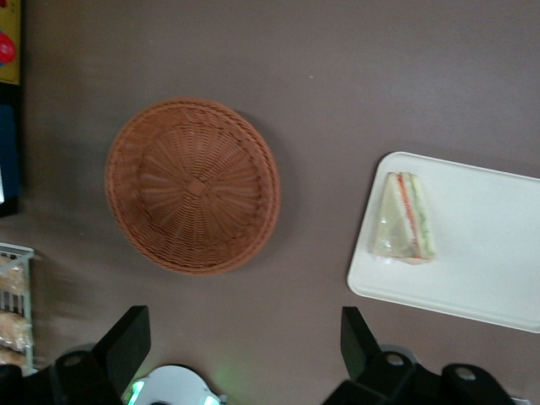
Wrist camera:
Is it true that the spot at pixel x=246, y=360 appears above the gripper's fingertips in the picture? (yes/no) No
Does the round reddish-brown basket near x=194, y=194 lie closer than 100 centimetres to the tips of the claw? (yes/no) Yes
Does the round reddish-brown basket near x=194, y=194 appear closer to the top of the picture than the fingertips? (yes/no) Yes
